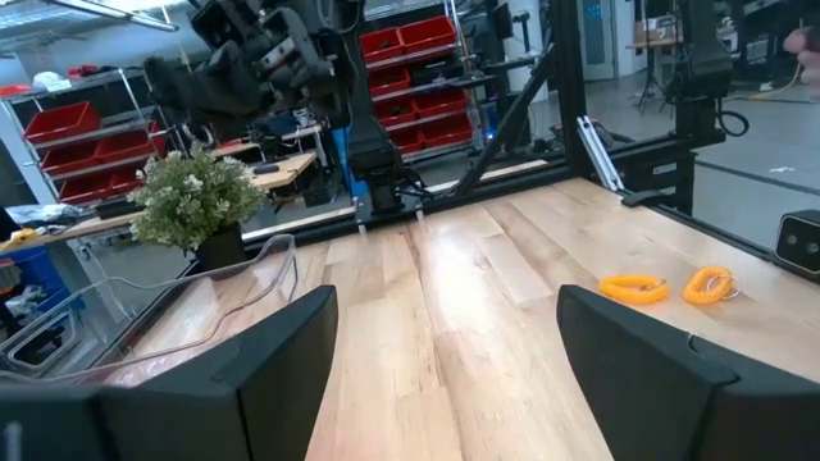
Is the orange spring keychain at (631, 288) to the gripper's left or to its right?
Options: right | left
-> right
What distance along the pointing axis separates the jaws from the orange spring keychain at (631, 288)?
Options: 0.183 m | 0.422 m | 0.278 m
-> 0.278 m
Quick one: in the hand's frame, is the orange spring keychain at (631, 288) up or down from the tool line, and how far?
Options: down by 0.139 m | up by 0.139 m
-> down by 0.139 m
